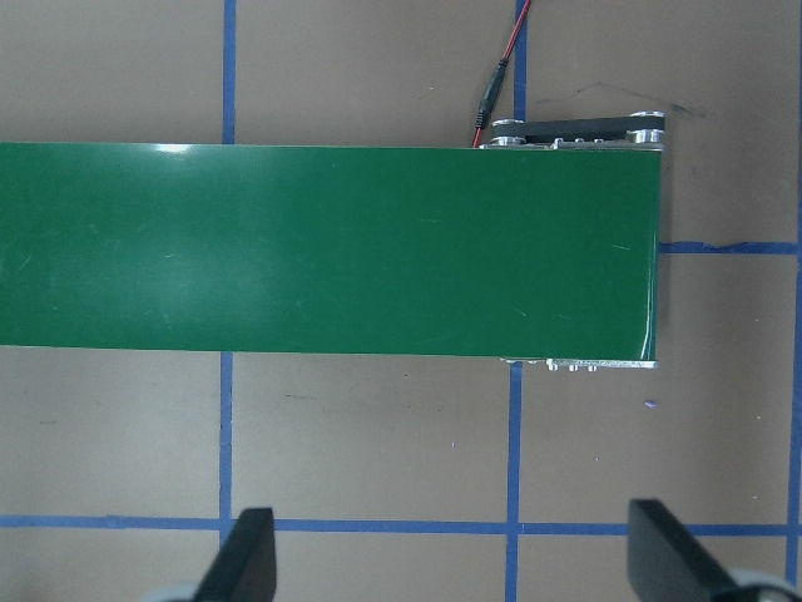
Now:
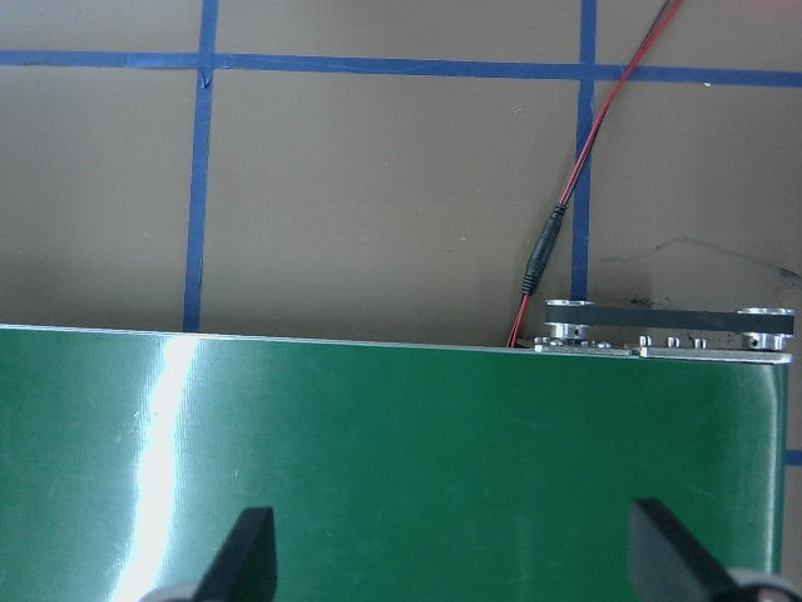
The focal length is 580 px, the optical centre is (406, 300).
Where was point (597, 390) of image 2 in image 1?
[524, 175]
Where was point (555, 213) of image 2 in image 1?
[500, 65]
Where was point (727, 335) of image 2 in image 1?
[618, 134]
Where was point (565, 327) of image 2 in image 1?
[505, 139]
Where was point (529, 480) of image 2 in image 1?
[477, 241]
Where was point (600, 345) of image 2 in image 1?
[527, 144]
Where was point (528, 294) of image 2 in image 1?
[480, 127]
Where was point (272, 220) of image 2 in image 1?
[286, 78]
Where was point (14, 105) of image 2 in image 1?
out of view
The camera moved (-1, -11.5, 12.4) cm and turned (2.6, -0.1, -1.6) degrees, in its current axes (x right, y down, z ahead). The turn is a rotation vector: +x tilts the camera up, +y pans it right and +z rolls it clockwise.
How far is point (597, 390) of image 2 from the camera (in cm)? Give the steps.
Same point in image 1: (524, 175)
Lens distortion: small
Without the rotation = (524, 175) rotated by (-2.6, 0.1, 1.6) degrees = (527, 206)
Parallax in y = 206 - 390 = -184 px
Pixels from centre = 206 - 300 = -94 px
Depth = (focal length × move down - pixels from centre × move ahead) / parallax = (580 × (-11.5) - (-94) × 12.4) / (-184) = (-6670 - (-1165.6)) / (-184) = -5504.4 / (-184) = 29.9 cm
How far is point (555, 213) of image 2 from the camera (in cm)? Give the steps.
Same point in image 1: (500, 65)
Lens distortion: small
Without the rotation = (500, 65) rotated by (-2.6, 0.1, 1.6) degrees = (505, 98)
Parallax in y = 98 - 213 = -115 px
Pixels from centre = 98 - 300 = -202 px
Depth = (focal length × move down - pixels from centre × move ahead) / parallax = (580 × (-11.5) - (-202) × 12.4) / (-115) = (-6670 - (-2504.8)) / (-115) = -4165.2 / (-115) = 36.2 cm
